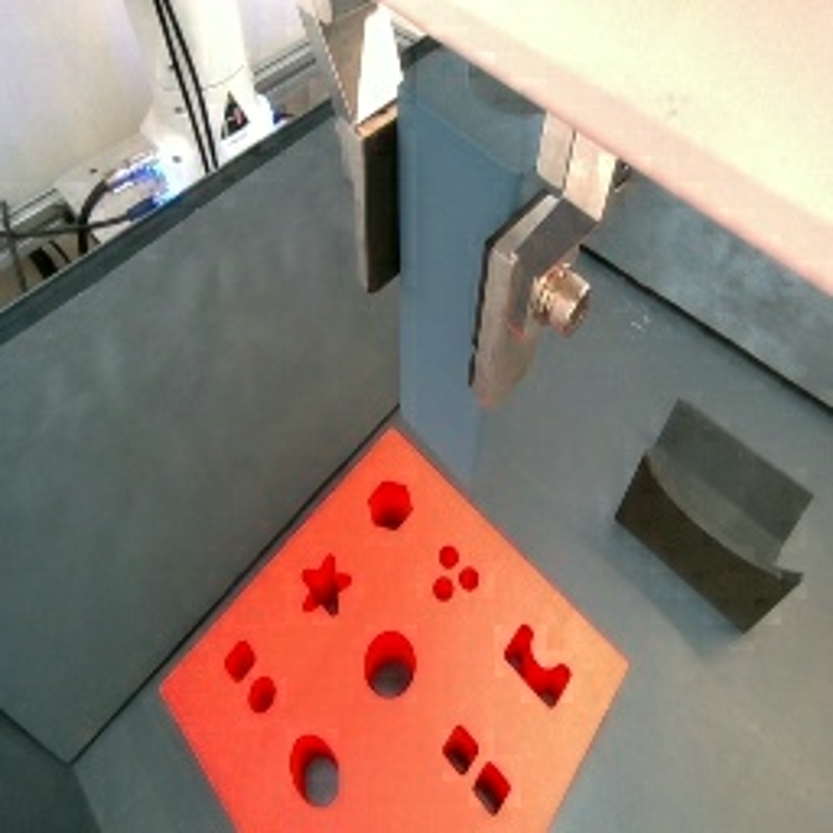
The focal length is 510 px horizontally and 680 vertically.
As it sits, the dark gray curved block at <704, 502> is 6.4 cm tall.
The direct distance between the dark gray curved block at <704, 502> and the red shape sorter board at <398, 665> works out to 29.5 cm.
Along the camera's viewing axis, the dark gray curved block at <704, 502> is 45.5 cm out.
